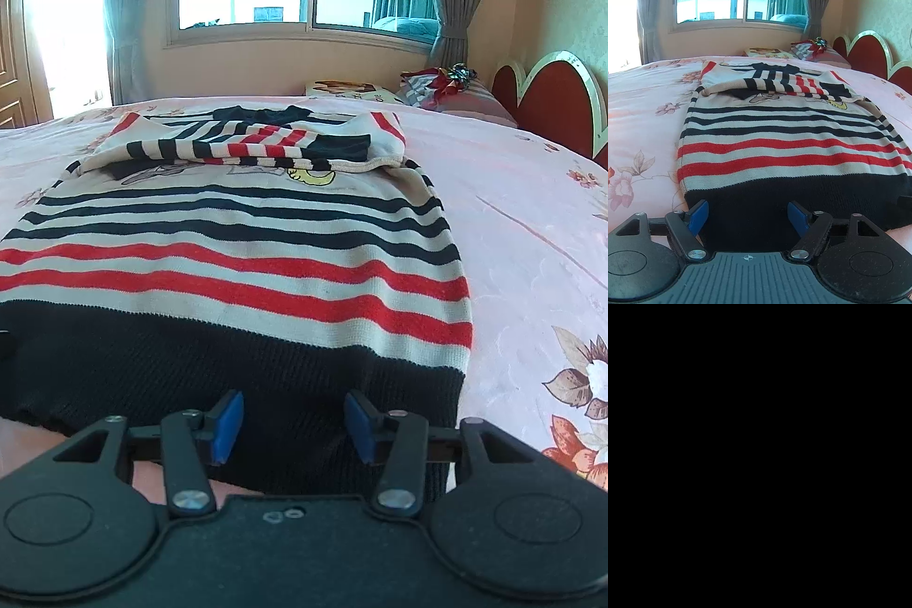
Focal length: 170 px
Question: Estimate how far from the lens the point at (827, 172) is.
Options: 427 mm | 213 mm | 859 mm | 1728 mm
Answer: 213 mm

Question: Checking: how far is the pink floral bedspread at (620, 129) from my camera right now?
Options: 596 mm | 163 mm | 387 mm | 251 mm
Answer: 251 mm

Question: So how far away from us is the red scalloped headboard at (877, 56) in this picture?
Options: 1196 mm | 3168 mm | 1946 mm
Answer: 1196 mm

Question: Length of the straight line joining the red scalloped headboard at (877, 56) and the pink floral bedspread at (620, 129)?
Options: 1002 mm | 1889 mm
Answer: 1889 mm

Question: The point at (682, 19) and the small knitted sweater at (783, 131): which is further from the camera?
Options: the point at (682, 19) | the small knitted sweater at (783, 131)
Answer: the point at (682, 19)

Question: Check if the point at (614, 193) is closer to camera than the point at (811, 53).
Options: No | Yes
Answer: Yes

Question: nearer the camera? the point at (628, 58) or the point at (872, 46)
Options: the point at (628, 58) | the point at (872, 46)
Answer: the point at (872, 46)

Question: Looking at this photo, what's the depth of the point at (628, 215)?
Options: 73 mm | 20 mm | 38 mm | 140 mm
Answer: 140 mm

